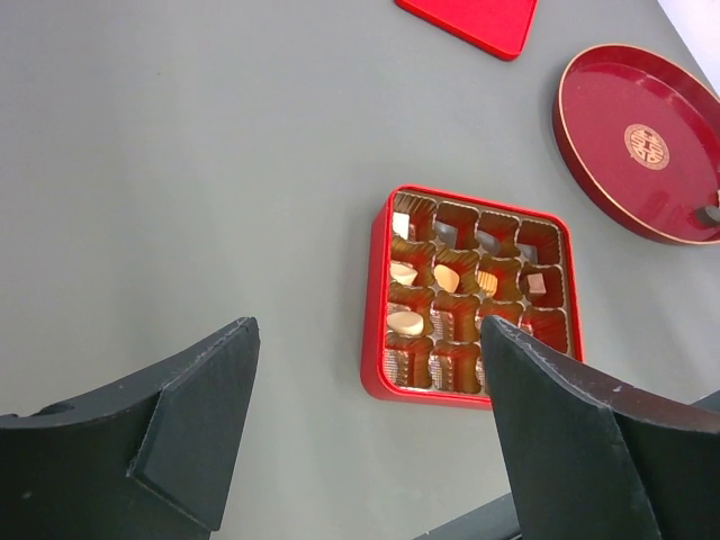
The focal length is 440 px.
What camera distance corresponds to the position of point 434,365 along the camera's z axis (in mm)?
395

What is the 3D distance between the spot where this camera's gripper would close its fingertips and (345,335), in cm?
24.3

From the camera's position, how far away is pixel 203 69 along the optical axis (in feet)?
1.452

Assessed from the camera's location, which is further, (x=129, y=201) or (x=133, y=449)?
(x=129, y=201)

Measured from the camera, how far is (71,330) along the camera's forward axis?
1.093 feet

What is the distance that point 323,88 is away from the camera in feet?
1.552

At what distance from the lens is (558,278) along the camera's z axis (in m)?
0.412

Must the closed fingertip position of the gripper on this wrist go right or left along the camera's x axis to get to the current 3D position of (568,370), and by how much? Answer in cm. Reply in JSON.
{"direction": "right", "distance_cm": 4.2}

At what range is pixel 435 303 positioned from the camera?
402 millimetres

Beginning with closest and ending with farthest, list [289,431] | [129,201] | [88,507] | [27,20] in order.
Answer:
[88,507] → [289,431] → [129,201] → [27,20]

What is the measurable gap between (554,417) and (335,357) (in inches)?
11.87

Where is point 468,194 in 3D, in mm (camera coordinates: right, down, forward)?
(111, -83, 476)

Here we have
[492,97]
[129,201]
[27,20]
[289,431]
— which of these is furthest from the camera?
[492,97]

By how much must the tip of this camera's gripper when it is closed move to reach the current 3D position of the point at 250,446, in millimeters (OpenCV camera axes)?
(-91, 117, 190)

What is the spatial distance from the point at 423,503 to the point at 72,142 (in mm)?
433

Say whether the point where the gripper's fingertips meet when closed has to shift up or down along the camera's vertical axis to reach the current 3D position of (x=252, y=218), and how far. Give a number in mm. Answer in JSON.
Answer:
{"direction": "up", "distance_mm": 67}

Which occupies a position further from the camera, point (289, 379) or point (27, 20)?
point (27, 20)

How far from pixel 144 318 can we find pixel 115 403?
304mm

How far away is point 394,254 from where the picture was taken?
40.4 cm

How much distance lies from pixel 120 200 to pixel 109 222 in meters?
0.022

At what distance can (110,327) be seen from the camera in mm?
341

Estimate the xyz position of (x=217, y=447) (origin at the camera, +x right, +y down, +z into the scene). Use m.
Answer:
(-0.038, 0.045, 0.111)

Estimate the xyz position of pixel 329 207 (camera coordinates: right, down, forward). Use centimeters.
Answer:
(-3.6, -6.1, 42.7)

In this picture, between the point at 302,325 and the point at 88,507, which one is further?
the point at 302,325

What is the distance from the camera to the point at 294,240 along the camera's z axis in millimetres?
406

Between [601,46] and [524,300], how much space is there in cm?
42.4

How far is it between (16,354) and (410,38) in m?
0.511
